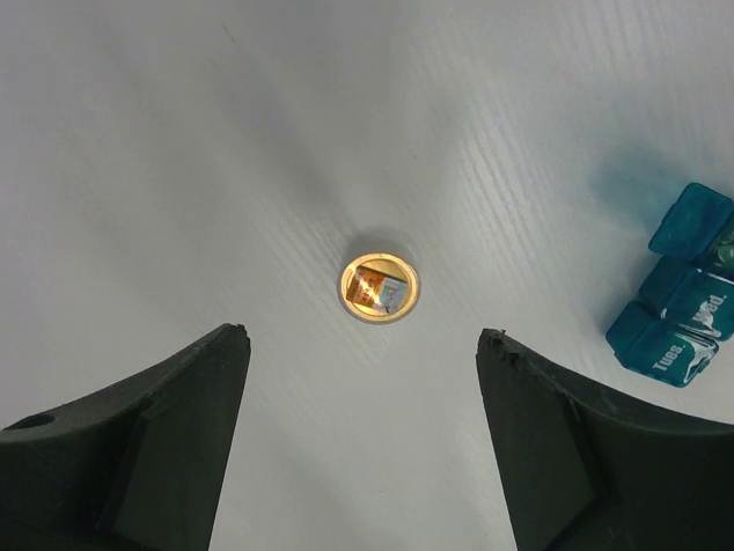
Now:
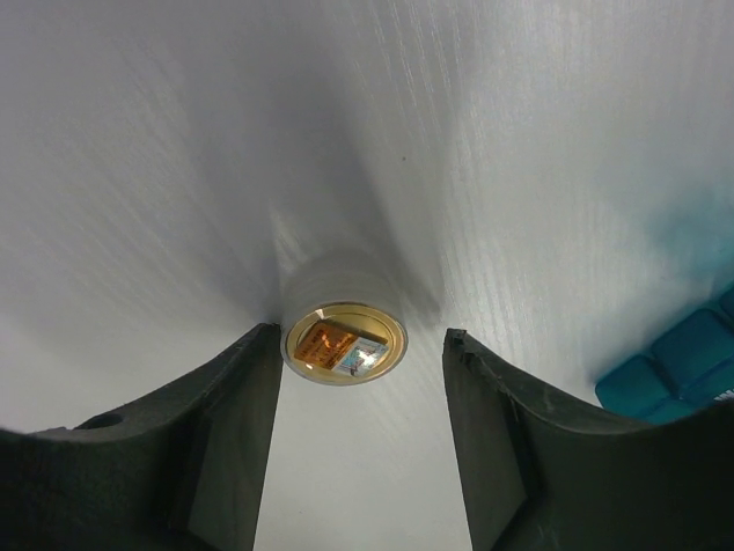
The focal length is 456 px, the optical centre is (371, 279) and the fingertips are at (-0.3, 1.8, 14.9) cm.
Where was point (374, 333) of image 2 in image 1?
[396, 274]
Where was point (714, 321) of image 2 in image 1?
[677, 259]
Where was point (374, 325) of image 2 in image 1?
[396, 268]
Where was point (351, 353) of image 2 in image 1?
[382, 291]
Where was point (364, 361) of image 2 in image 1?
[392, 299]
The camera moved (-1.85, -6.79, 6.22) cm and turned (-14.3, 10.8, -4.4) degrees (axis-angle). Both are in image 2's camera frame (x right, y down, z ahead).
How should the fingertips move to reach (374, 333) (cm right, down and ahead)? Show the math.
In image 1: (396, 274)
Lens distortion: small
Without the rotation = (396, 274) rotated by (14.3, -10.8, 4.4) degrees = (314, 155)
Shift in y = 155 - 333 = -178 px
Pixels from centre = 155 - 279 = -124 px
Depth = (focal length · move down - pixels from centre · move ahead) / shift = (456 · (-6.79) - (-124) · 6.22) / (-178) = (-3096.24 - (-771.28)) / (-178) = -2324.96 / (-178) = 13.1 cm
Right of the camera = (x - centre x) · depth / focal length = (374 - 371) · 13.1 / 456 = 0.1 cm
Down from the camera = (y - centre y) · depth / focal length = (333 - 279) · 13.1 / 456 = 1.6 cm
From the fingertips = (right, down, depth) - fingertips = (0.1, 1.6, 13.1) - (-0.3, 1.8, 14.9) = (0.4, -0.2, -1.8) cm
Between the fingers? maybe
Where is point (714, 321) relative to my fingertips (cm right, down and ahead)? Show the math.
In image 1: (677, 259)
Lens distortion: small
Without the rotation = (677, 259) rotated by (14.3, -10.8, 4.4) degrees = (578, 168)
Shift in y = 168 - 321 = -153 px
Pixels from centre = 168 - 279 = -111 px
Depth = (focal length · move down - pixels from centre · move ahead) / shift = (456 · (-6.79) - (-111) · 6.22) / (-153) = (-3096.24 - (-690.42)) / (-153) = -2405.82 / (-153) = 15.7 cm
Right of the camera ≈ 12.0 cm
Down from the camera ≈ 1.5 cm
From the fingertips = (right, down, depth) - fingertips = (12.0, 1.5, 15.7) - (-0.3, 1.8, 14.9) = (12.3, -0.3, 0.8) cm
Between the fingers? no
